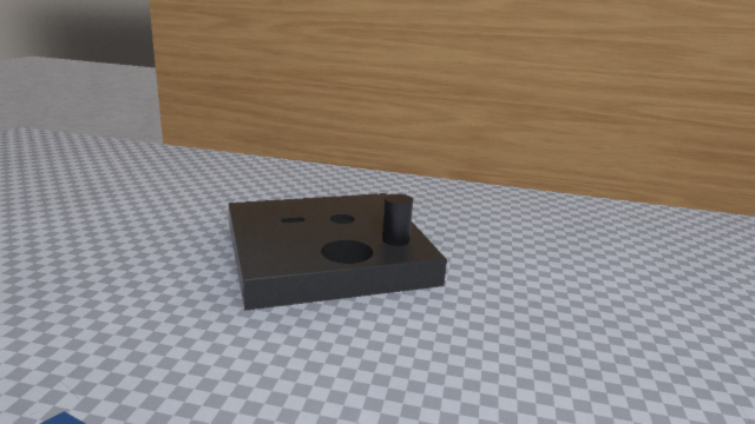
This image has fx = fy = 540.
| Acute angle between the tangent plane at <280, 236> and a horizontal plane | 0° |
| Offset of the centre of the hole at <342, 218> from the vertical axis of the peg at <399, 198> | 0.050m |
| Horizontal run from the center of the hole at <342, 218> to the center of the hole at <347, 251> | 0.053m |
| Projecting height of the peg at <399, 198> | 0.031m |
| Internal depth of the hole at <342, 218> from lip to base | 0.004m |
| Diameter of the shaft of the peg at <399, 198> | 0.019m |
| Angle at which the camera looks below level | 23° |
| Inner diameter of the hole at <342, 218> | 0.018m |
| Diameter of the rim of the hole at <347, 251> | 0.034m |
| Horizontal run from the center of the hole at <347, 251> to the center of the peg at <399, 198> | 0.039m |
